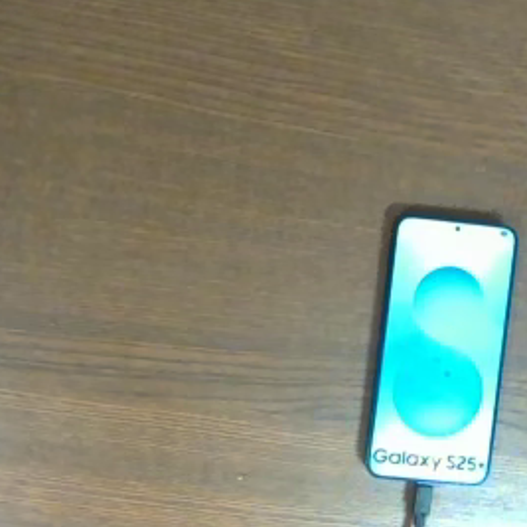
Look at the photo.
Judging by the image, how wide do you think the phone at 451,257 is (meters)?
My estimate is 0.074 meters.
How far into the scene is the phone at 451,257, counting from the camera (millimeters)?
381 millimeters or so.
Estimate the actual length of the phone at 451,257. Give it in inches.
Roughly 6.1 inches.
